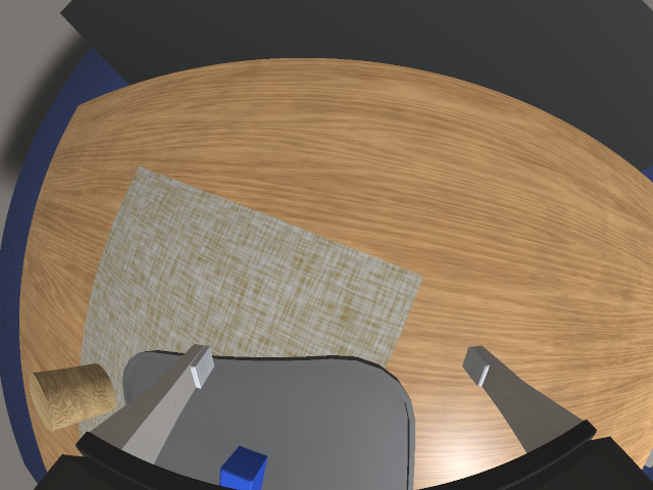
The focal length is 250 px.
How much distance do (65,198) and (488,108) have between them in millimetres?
522

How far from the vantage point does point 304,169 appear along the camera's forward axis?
0.181m

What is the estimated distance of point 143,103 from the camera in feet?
0.746

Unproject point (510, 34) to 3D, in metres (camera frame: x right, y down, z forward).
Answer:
(0.232, -0.266, 0.180)

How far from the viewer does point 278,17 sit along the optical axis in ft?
0.825

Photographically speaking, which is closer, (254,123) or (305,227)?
(305,227)

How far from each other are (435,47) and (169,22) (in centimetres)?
41.1

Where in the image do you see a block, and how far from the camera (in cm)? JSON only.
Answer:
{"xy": [243, 470], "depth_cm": 11.5}

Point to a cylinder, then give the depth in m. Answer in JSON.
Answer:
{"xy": [86, 386], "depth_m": 0.132}

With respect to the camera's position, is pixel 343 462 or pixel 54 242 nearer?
pixel 343 462

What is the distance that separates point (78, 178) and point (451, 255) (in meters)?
0.443

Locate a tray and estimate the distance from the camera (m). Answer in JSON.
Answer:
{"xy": [290, 421], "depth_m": 0.144}

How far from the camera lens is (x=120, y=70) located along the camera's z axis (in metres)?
0.336

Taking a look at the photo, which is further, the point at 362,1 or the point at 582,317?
the point at 362,1

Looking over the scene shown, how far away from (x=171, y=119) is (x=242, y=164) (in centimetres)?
12.0

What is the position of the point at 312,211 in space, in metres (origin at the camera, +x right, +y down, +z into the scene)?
(-0.009, -0.023, 0.174)

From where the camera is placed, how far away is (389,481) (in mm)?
126

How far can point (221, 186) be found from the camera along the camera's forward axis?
186 millimetres

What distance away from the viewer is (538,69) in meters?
0.208

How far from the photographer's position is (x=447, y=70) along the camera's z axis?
0.287 meters
